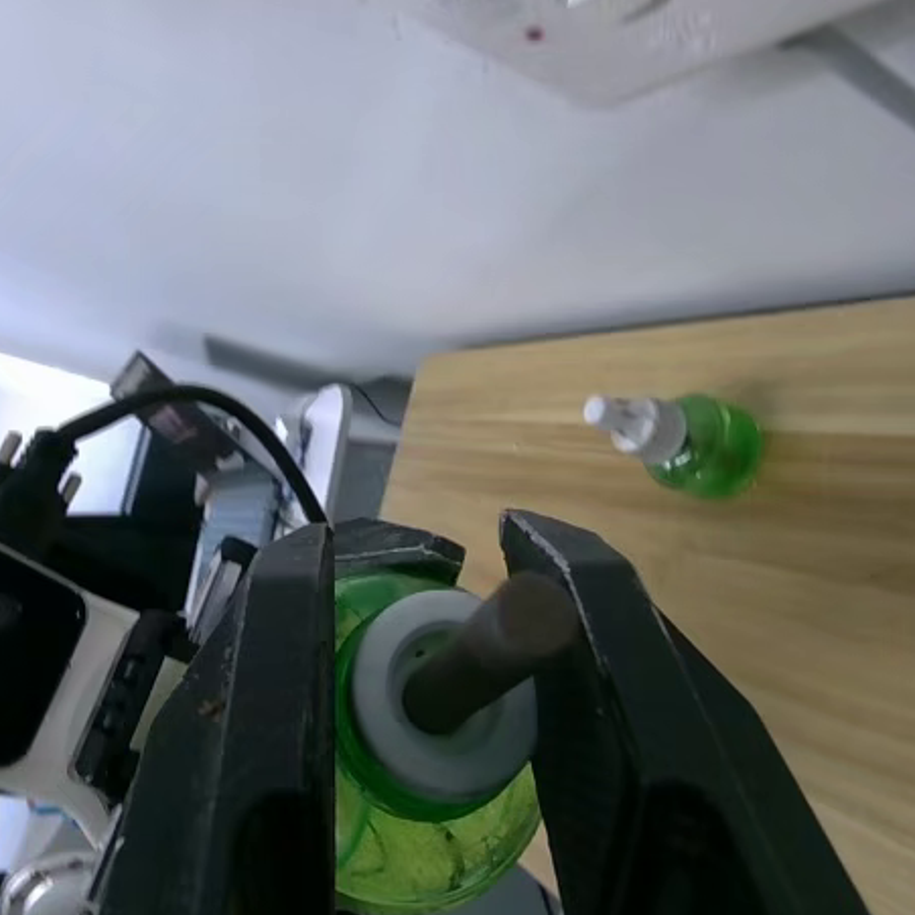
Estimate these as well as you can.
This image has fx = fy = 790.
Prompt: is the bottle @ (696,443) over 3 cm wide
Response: Yes

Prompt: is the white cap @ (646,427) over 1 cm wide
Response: Yes

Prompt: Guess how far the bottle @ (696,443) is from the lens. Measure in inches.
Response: Estimated at 14.1 in.

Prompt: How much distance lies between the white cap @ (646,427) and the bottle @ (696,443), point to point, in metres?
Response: Straight line: 0.033 m.

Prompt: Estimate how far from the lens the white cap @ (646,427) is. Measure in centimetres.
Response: 34.2 cm or so.

